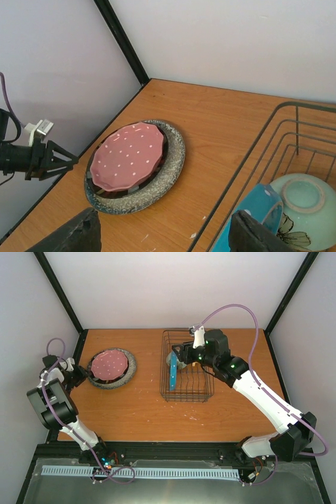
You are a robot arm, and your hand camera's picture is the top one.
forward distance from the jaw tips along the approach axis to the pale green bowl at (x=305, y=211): 16.2 cm
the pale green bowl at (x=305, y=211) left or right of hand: right
